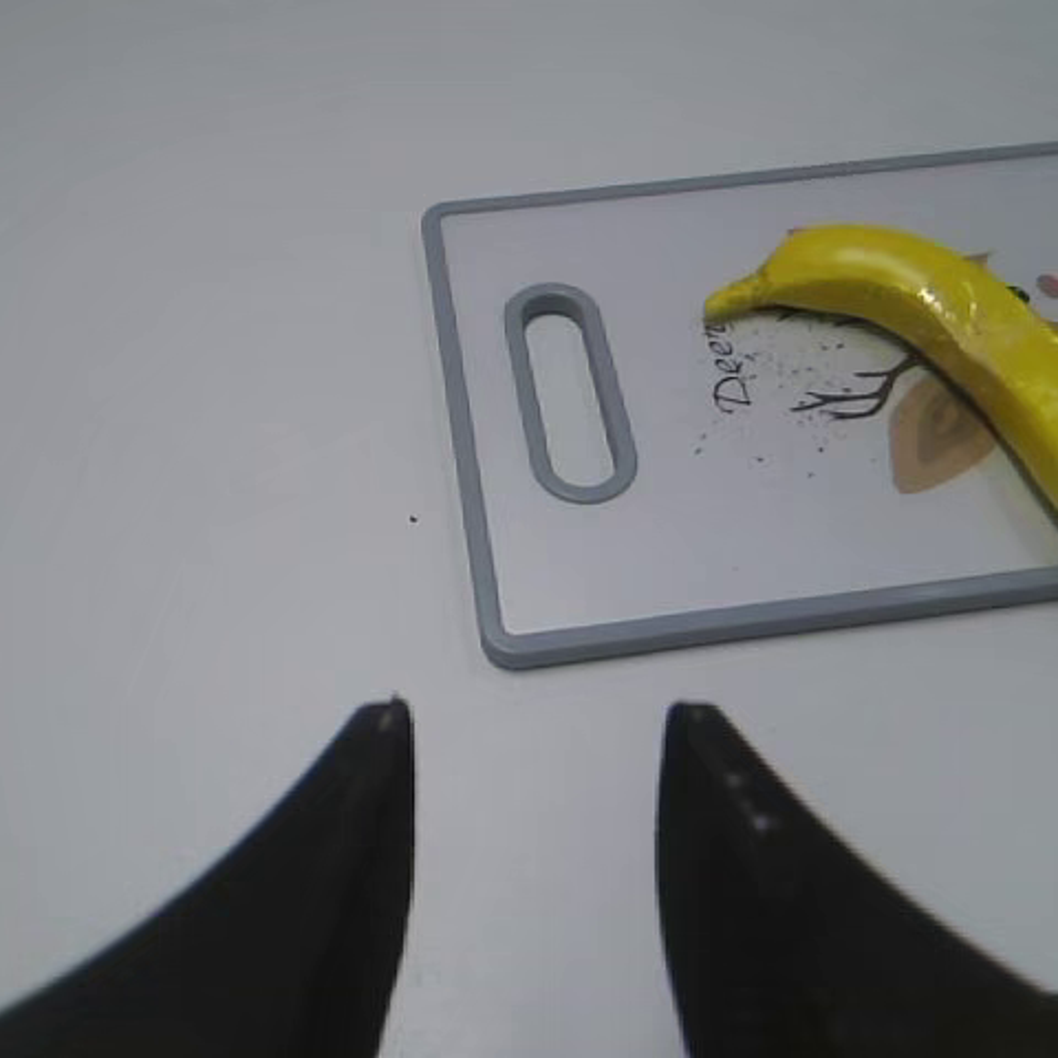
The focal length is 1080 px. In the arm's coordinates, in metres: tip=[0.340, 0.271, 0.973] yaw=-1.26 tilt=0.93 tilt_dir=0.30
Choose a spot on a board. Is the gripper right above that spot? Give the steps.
Board: pixel (691, 549)
Spot straight below the gripper: (513, 1038)
Offset right in the picture ≈ 0.061 m
Offset up in the picture ≈ 0.154 m
Picture right, in the arm's axes = (cos(yaw), sin(yaw)) = (cos(-1.26), sin(-1.26)) = (0.306, -0.952)
Picture up, in the arm's axes = (-sin(yaw), cos(yaw)) = (0.952, 0.306)
Move = offset right × picture right + offset up × picture up = 0.061 × (0.306, -0.952) + 0.154 × (0.952, 0.306) = (0.165, -0.011) m
Goal = tip + move = (0.340, 0.271) + (0.165, -0.011) = (0.505, 0.260) m
Length of the move = √(0.165² + (-0.011)²) = 0.165 m
Lined up (within 0.02 m)? 0.165 ≥ 0.02, so no
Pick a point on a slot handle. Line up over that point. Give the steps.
Slot handle: pixel (565, 386)
Spot straight below the gripper: (513, 1038)
Offset right in the picture ≈ 0.018 m
Offset up in the picture ≈ 0.230 m
Picture right, in the arm's axes = (cos(yaw), sin(yaw)) = (cos(-1.26), sin(-1.26)) = (0.306, -0.952)
Picture up, in the arm's axes = (-sin(yaw), cos(yaw)) = (0.952, 0.306)
Move = offset right × picture right + offset up × picture up = 0.018 × (0.306, -0.952) + 0.230 × (0.952, 0.306) = (0.224, 0.053) m
Goal = tip + move = (0.340, 0.271) + (0.224, 0.053) = (0.564, 0.324) m
Length of the move = √(0.224² + 0.053²) = 0.230 m
Lined up to begin with (within 0.02 m)? 0.230 ≥ 0.02, so no
